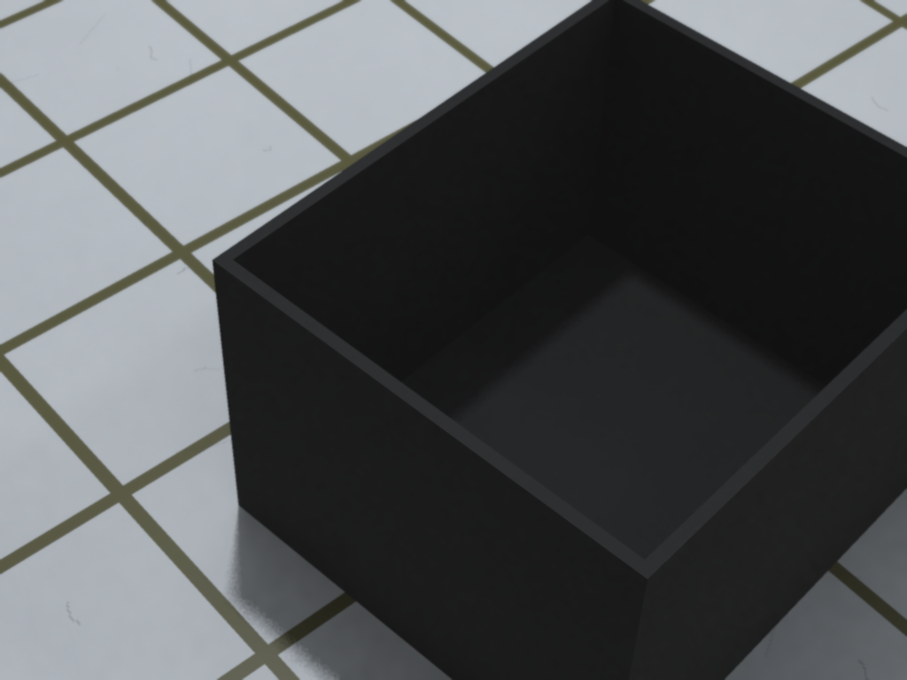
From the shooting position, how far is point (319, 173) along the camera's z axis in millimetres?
473

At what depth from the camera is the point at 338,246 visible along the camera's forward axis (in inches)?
14.45

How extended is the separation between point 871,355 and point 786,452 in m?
0.028

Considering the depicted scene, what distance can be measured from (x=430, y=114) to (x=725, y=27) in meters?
0.177

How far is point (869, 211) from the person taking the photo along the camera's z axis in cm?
38.1

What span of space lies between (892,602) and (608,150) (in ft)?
0.416

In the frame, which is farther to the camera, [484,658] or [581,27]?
[581,27]

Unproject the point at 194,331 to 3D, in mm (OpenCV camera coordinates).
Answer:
(-63, -2, 433)

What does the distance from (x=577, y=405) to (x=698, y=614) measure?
9.6cm

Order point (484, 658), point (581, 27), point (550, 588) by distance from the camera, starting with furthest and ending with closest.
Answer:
point (581, 27) → point (484, 658) → point (550, 588)

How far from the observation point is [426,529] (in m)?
0.340

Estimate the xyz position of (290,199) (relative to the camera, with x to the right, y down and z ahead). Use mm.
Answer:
(-43, -37, 466)

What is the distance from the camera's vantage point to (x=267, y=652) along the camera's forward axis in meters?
0.373

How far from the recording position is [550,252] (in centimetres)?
44.4

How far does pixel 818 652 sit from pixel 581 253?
4.88 inches

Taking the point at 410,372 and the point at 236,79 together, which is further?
the point at 236,79

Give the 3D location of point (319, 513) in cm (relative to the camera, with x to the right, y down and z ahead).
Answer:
(-2.8, 3.6, 37.0)

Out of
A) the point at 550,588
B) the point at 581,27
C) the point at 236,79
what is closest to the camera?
the point at 550,588

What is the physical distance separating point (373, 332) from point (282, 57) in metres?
0.137

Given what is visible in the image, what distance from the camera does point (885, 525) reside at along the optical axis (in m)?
0.399

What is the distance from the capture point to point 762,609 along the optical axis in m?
0.364

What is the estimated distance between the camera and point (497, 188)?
0.405m

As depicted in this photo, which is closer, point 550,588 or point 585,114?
point 550,588
